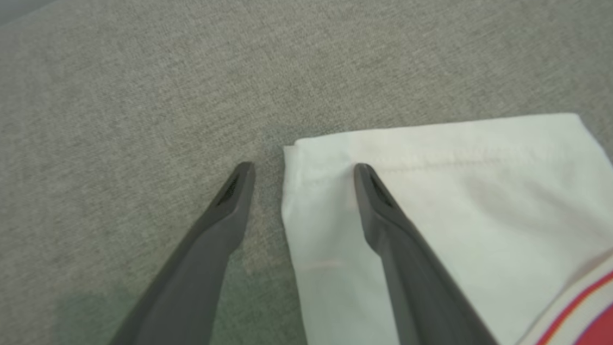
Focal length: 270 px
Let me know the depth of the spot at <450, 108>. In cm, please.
~11.3 cm.

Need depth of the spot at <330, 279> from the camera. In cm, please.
~9.8 cm.

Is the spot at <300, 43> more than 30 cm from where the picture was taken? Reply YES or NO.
NO.

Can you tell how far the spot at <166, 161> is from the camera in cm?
~9.7 cm.

